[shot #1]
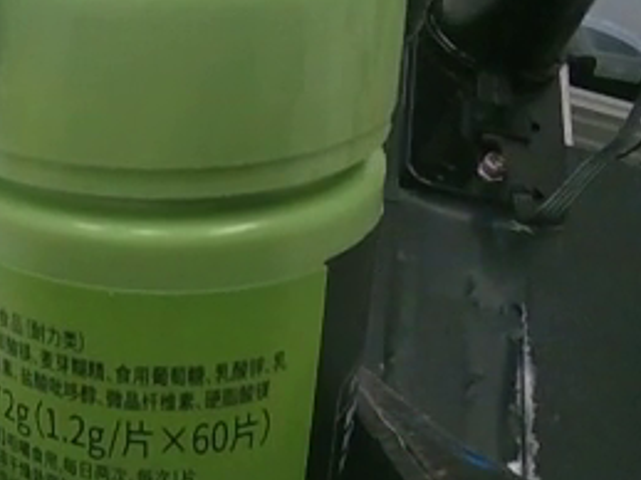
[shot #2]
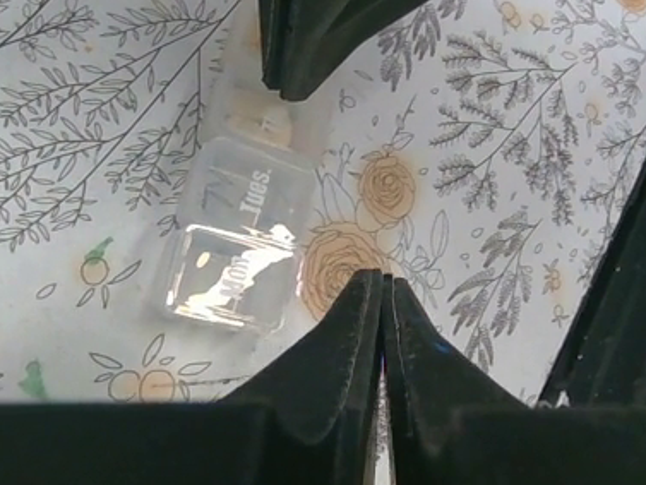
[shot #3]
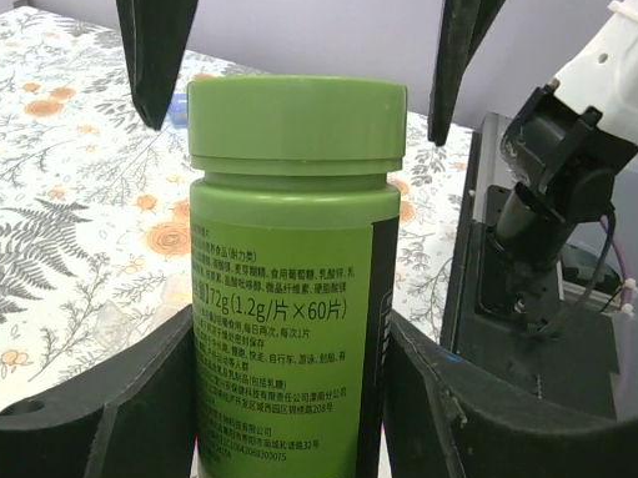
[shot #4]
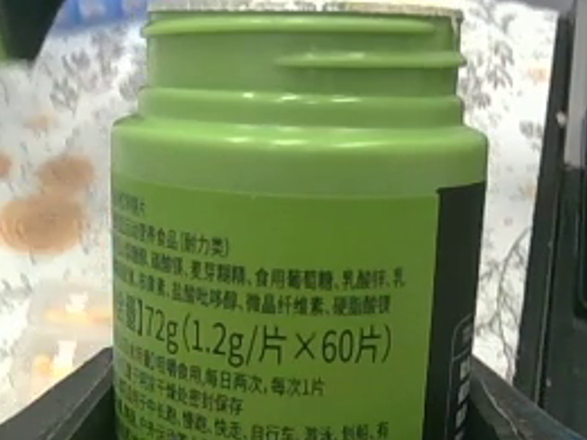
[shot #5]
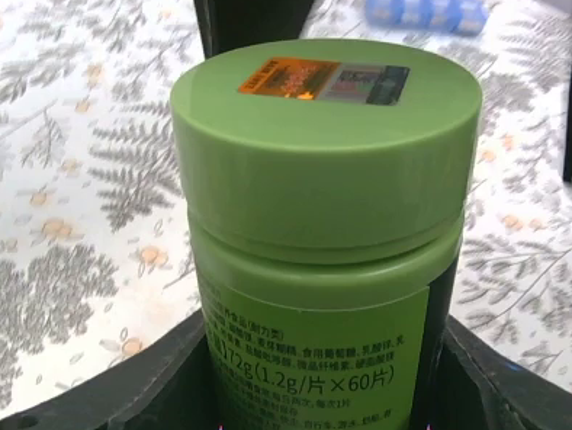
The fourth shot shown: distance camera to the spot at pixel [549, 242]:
0.461 m
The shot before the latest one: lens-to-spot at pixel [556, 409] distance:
0.377 m
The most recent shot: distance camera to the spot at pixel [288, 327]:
0.087 m
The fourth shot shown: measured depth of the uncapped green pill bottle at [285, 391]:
0.099 m
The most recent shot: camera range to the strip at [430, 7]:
0.536 m
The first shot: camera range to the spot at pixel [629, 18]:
0.523 m
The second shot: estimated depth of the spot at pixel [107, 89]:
0.223 m
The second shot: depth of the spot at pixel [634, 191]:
0.351 m
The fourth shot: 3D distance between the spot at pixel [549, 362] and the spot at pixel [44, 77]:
0.334 m
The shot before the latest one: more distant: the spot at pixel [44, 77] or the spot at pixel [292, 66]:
the spot at pixel [44, 77]
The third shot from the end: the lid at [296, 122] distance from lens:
0.091 m
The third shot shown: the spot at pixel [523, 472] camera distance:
0.053 m
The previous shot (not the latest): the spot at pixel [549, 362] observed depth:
0.396 m
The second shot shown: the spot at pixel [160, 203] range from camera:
0.226 m
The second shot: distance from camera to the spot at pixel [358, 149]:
0.265 m
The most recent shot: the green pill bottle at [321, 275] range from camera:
0.080 m
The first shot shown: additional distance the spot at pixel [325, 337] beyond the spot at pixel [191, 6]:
0.022 m
